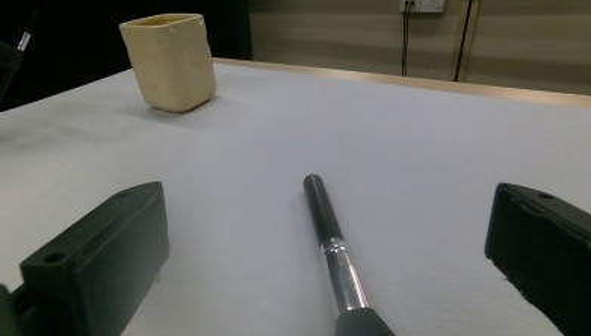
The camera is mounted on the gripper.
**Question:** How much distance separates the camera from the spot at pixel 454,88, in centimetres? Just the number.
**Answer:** 47.5

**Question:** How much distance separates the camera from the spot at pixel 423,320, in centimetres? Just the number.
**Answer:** 16.9

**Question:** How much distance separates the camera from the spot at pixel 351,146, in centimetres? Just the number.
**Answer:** 32.5

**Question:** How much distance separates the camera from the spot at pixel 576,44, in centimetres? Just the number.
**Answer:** 118.8

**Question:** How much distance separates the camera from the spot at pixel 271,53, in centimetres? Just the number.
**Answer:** 176.6

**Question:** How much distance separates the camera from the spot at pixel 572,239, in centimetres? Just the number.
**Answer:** 6.4

